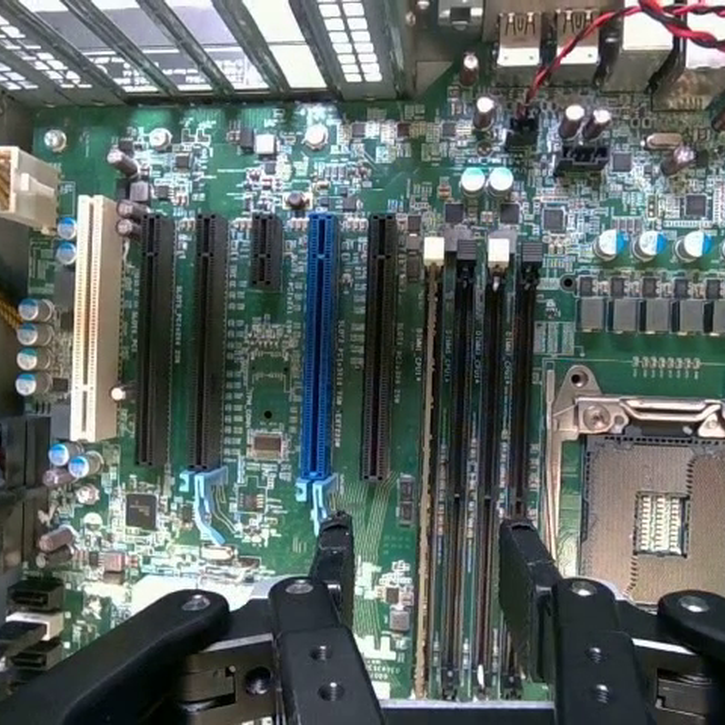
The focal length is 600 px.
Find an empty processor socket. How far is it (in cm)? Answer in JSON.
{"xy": [659, 505], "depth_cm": 19.6}
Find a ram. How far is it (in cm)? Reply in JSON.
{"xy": [426, 453], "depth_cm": 20.4}
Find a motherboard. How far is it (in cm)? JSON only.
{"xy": [259, 379], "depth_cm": 21.4}
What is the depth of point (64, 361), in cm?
22.2
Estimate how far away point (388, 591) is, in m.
0.208
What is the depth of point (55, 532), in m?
0.215
